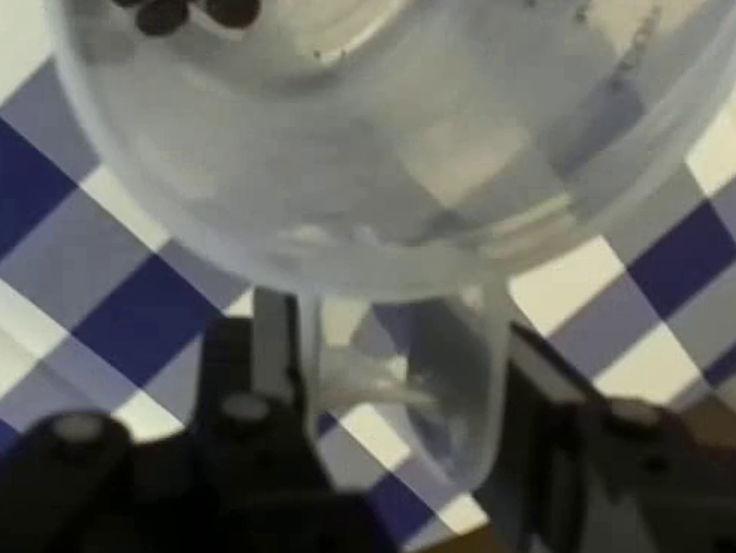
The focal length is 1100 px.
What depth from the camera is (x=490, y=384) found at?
0.15 metres

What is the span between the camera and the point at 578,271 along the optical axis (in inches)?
19.05

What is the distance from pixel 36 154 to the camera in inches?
14.00

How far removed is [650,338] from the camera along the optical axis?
52.4cm

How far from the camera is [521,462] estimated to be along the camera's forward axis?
0.480ft

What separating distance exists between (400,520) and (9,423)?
0.20 meters

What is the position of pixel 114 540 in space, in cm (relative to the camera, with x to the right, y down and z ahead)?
(-2.6, 2.7, 11.2)

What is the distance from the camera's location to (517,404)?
5.81 inches

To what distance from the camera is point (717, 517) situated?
0.11m

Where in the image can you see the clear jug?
(420, 69)

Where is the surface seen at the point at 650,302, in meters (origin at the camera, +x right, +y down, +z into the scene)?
(0.119, 0.011, 0.510)

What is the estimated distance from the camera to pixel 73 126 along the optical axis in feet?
1.17
